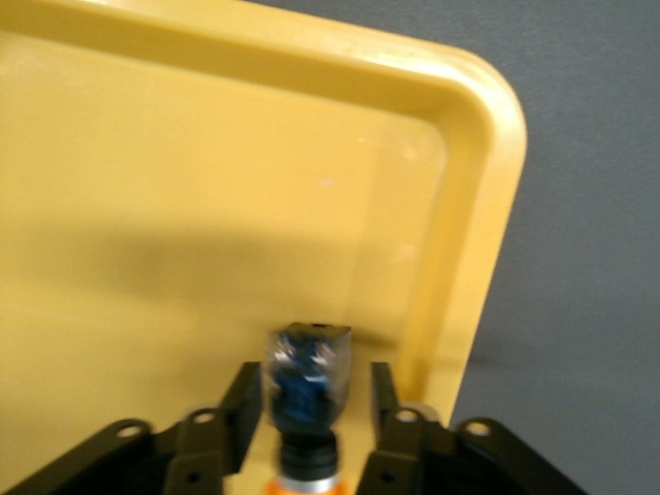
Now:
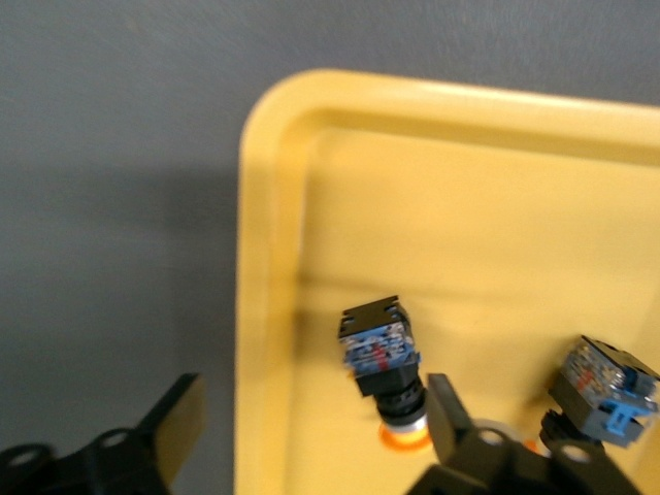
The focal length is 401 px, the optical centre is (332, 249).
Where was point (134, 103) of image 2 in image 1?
out of view
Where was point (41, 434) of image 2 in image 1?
out of view
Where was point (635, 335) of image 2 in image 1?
[347, 296]
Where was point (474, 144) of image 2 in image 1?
[150, 61]
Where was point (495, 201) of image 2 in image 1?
[179, 128]
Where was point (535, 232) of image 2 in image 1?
[226, 166]
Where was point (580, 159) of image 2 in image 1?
[262, 86]
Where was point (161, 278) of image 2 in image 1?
out of view
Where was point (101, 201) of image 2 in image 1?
out of view
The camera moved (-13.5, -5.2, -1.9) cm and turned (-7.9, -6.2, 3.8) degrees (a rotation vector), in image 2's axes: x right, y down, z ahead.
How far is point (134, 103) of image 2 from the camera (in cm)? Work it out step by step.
In image 1: out of view, so can't triangulate
Depth by eye ~ 19.9 cm
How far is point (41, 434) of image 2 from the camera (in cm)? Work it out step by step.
In image 1: out of view, so can't triangulate
Depth by eye ~ 28.1 cm
